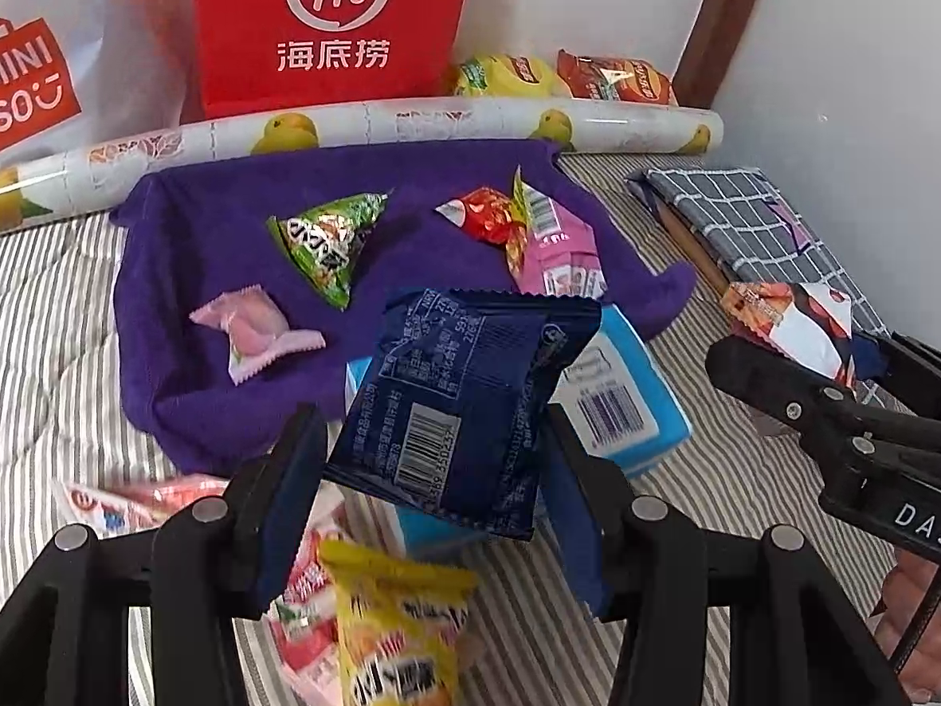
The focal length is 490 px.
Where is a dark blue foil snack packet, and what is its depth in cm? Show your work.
Pixel: (442, 429)
Edges: (425, 512), (496, 292)
Apparent span = √((496 − 425)² + (512 − 292)²) = 231 px
True span ≈ 5.3 cm
Depth = focal length × true span ÷ apparent span = 490 × 5.3 ÷ 231 = 11.2 cm
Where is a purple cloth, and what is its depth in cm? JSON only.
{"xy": [198, 238], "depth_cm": 32.2}
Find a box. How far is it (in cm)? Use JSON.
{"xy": [624, 411], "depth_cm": 21.7}
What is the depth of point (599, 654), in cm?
18.3
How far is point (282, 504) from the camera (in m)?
0.08
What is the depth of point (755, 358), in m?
0.13
